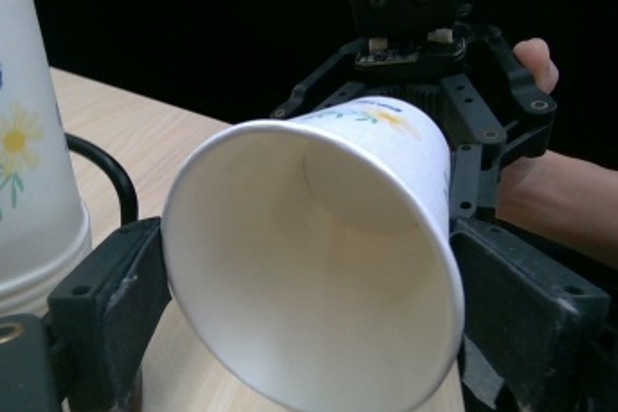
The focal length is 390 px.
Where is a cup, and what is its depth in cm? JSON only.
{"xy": [314, 270], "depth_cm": 12.7}
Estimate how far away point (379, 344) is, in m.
0.102
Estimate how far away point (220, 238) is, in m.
0.111
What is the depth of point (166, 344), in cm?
23.8
